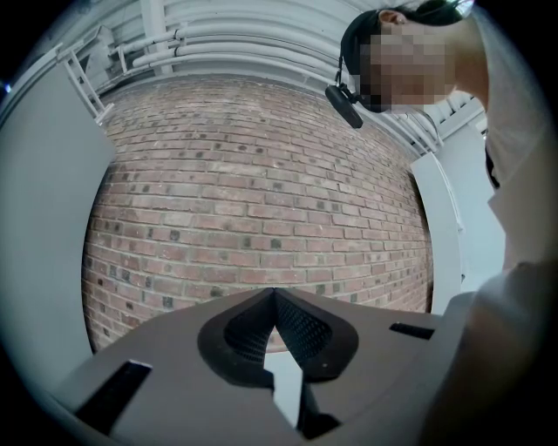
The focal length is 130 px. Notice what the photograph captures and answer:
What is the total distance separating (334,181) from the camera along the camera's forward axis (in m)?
0.620

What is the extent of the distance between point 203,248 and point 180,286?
0.508ft

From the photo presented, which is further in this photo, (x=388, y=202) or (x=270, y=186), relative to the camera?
(x=388, y=202)

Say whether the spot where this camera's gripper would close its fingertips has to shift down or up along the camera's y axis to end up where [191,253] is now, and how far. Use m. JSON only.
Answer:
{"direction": "down", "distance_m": 0.053}

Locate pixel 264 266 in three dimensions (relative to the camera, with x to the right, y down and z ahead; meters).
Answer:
(-0.046, 0.152, 0.443)

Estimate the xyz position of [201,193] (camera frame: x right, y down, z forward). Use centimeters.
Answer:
(-28.6, -10.9, 44.9)

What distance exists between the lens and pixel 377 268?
0.561 metres

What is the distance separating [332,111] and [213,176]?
3.623 feet

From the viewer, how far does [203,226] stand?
42.3cm

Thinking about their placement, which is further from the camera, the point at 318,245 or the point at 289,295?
the point at 318,245

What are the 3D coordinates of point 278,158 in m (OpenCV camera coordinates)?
(0.004, -0.295, 0.570)

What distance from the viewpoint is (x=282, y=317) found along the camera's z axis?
92 millimetres

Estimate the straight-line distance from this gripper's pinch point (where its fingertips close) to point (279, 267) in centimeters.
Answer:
36.0

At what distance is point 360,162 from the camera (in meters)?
0.733

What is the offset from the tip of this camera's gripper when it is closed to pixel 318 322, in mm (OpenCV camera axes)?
(14, 2, -50)

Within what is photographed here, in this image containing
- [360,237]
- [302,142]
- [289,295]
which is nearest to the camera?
[289,295]

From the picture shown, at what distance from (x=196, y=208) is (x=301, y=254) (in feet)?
1.388

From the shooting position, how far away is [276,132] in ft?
2.015

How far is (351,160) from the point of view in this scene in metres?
0.710

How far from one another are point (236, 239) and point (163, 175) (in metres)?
0.415

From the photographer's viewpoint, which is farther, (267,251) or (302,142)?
(302,142)

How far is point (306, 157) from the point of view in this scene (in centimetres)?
61.5

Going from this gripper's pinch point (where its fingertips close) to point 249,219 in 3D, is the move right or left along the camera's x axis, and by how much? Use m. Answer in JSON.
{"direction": "left", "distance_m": 0.109}

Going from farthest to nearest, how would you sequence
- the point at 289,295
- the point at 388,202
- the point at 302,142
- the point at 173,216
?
the point at 388,202 > the point at 302,142 > the point at 173,216 > the point at 289,295

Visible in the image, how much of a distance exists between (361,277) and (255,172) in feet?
2.200

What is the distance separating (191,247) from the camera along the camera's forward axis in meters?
0.397

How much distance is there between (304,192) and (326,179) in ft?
0.505
